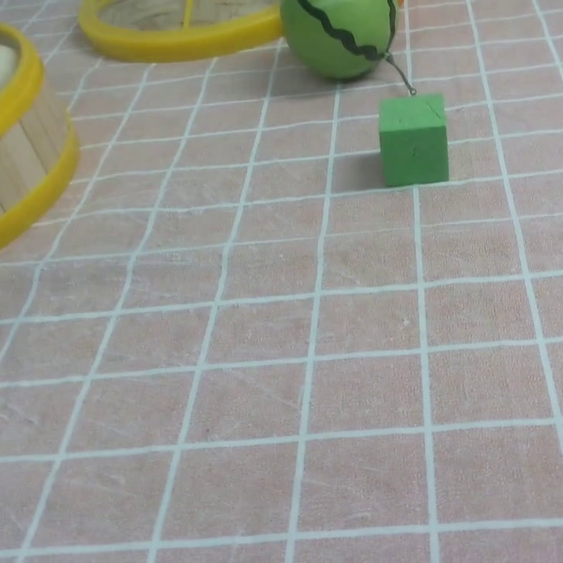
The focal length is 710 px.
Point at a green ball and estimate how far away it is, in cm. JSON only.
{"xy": [337, 30], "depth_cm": 44.8}
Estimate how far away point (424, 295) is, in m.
0.332
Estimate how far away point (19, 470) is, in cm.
29.0
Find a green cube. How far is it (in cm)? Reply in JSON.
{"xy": [413, 118], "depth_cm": 38.2}
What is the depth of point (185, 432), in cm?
29.2
